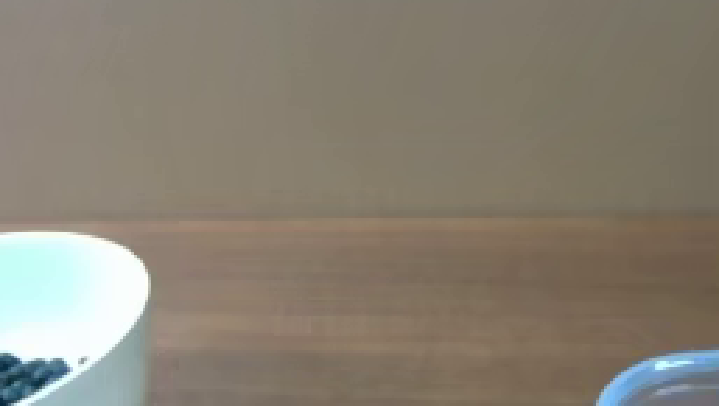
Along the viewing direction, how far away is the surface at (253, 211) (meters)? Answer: approx. 0.683 m
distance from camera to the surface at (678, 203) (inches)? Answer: approx. 23.6 in
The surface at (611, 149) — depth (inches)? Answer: approx. 23.5 in
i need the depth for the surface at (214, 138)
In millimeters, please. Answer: approx. 668 mm
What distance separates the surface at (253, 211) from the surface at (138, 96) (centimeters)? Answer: approx. 11.3 cm
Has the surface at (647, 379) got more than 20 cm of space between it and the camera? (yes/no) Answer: yes
